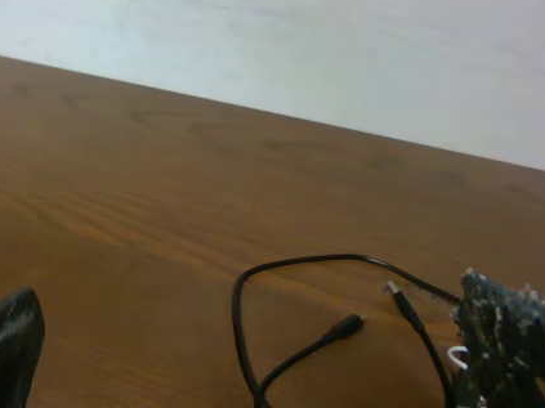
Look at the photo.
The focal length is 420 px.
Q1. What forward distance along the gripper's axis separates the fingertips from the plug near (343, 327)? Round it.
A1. Roughly 6 inches.

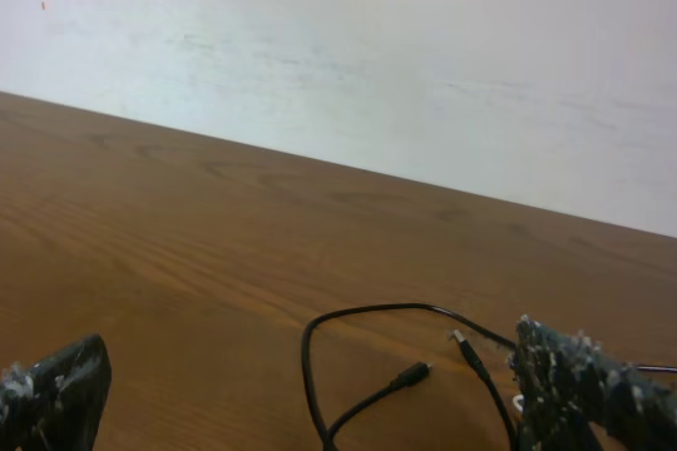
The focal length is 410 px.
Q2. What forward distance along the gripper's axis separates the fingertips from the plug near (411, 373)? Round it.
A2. Roughly 6 inches.

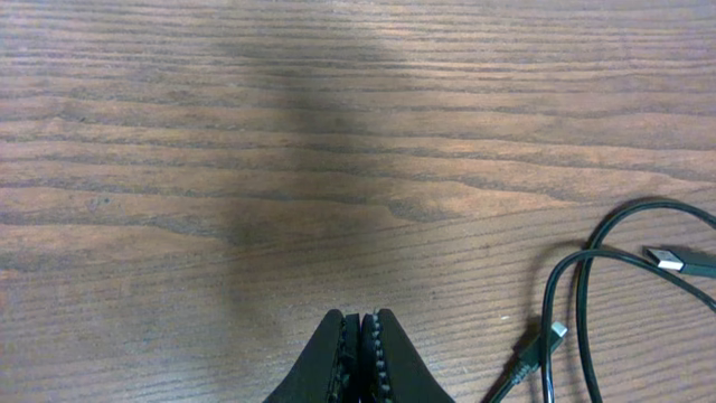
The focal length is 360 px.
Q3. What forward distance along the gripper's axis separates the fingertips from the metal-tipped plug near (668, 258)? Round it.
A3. Roughly 4 inches.

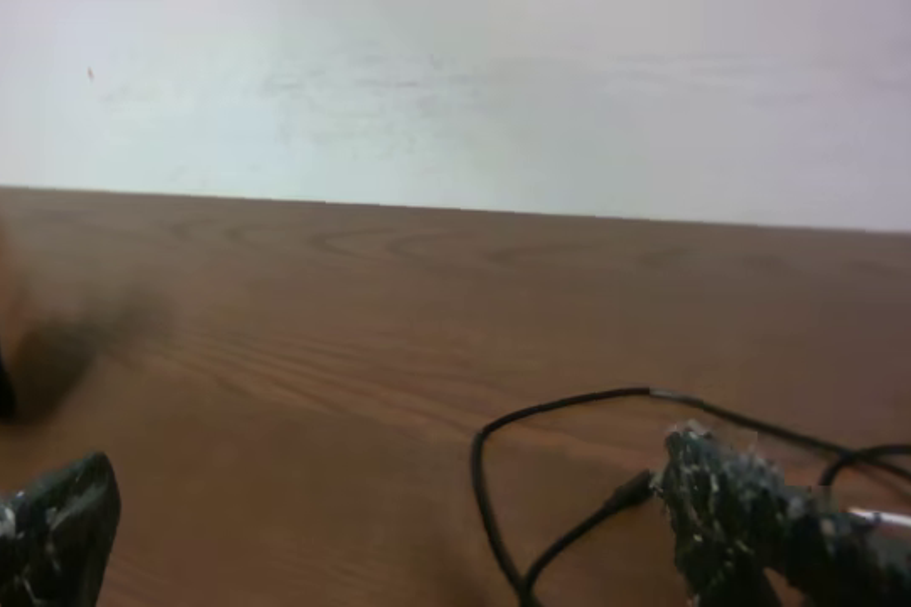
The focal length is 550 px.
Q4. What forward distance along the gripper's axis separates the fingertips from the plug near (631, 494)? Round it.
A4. Roughly 6 inches.

